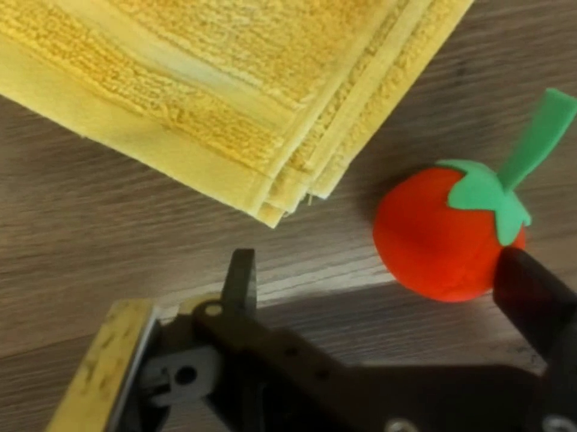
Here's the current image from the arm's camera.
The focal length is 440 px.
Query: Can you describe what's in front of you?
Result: A folded yellow towel lies on a brown wood-grain surface, with a red toy tomato with a green leafy top to its right. My dark gripper is at the bottom of the view, with one finger close to the toy.
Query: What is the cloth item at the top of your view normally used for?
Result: It is normally used for drying or wiping things.
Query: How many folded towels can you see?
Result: There is one folded towel.
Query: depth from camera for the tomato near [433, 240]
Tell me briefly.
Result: The tomato near [433, 240] appears at a camera distance of 0.151 m.
